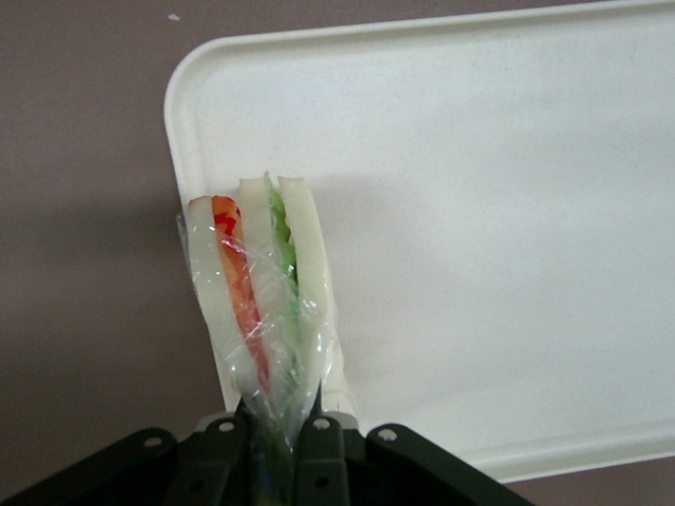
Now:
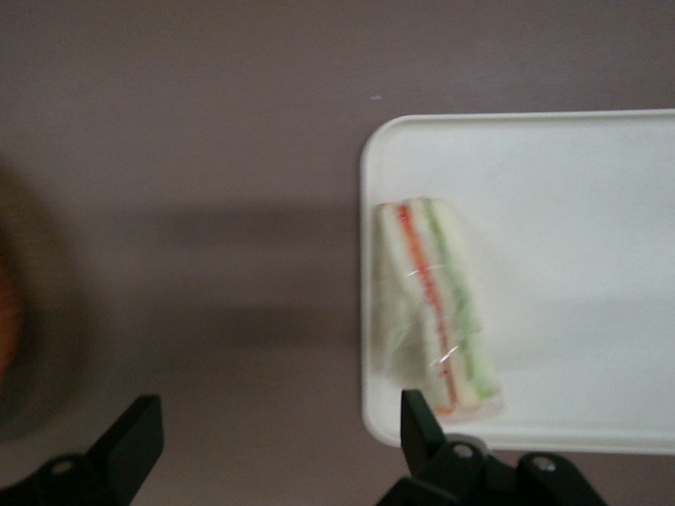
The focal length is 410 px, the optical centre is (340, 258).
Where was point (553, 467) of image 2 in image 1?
on the gripper
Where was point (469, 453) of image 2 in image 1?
on the gripper
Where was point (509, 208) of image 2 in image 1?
[400, 170]
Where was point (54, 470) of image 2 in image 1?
on the gripper
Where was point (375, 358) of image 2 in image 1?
hidden
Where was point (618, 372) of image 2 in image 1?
[568, 373]
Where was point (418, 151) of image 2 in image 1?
[253, 97]
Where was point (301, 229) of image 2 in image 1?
[95, 237]
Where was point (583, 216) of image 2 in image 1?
[502, 172]
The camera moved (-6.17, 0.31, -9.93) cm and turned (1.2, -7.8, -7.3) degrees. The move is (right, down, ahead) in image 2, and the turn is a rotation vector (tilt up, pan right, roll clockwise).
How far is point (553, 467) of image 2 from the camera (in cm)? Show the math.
Same point in image 1: it moves with the camera, so can't triangulate
Depth by eye ≈ 9.5 cm
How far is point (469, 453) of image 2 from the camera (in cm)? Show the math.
Same point in image 1: it moves with the camera, so can't triangulate
Depth by eye ≈ 10.3 cm
